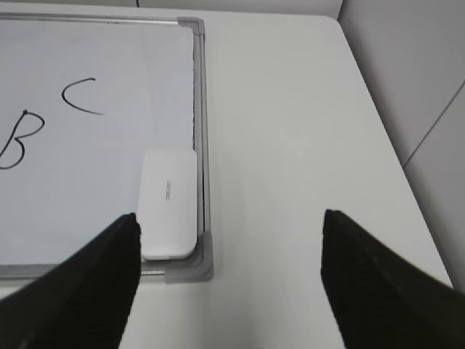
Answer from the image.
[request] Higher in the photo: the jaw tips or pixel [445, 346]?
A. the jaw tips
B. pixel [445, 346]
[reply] A. the jaw tips
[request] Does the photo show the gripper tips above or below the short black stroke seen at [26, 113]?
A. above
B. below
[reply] B. below
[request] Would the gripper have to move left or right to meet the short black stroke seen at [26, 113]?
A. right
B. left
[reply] B. left
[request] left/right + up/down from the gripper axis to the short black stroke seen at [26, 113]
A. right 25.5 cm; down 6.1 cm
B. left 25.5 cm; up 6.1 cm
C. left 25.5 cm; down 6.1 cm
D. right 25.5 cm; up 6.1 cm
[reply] C. left 25.5 cm; down 6.1 cm
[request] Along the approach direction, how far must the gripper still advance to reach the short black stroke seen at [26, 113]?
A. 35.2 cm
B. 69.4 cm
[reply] A. 35.2 cm
